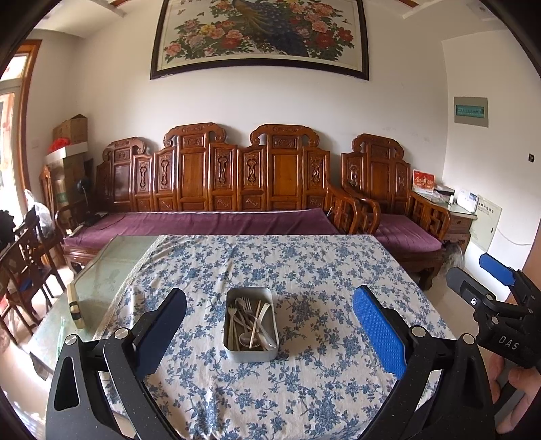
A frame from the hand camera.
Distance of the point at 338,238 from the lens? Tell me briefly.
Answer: Approximately 94.6 centimetres.
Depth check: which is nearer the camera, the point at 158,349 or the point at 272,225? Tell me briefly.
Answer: Closer: the point at 158,349
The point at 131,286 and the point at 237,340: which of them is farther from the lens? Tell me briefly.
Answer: The point at 131,286.
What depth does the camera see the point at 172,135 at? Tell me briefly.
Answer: The point at 172,135 sits about 139.1 centimetres away.
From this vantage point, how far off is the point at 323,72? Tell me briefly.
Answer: Estimated at 125.7 centimetres.
